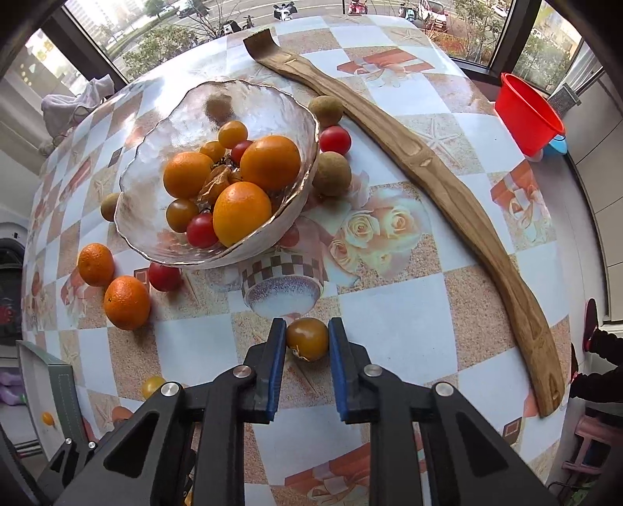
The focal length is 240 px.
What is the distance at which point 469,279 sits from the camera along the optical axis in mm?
125

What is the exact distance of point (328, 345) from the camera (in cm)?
11.5

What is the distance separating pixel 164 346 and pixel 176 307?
0.103ft

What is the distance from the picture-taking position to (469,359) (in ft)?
0.379

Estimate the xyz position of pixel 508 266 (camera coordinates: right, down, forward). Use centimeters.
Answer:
(12.9, 0.1, 11.2)

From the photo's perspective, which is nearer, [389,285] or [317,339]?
[317,339]

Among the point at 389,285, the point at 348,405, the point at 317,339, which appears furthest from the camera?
the point at 389,285

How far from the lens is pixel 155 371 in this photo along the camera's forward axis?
0.459 feet

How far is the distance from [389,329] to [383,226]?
61mm

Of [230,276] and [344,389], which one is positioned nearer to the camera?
[344,389]

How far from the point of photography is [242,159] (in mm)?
126

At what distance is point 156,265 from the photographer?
5.26 inches

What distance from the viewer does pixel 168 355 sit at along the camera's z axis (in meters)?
0.141

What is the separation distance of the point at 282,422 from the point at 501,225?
0.198 metres

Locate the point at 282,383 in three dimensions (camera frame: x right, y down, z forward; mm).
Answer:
(-13, 70, 129)

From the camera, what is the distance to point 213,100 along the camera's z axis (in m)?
0.133

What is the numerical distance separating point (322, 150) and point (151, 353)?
7.38 inches

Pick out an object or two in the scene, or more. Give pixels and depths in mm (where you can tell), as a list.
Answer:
- round table [409, 335]: 125 mm
- long curved wooden board [440, 182]: 128 mm
- yellow-brown cherry tomato [308, 338]: 110 mm
- glass bowl [249, 97]
- red bucket [526, 116]
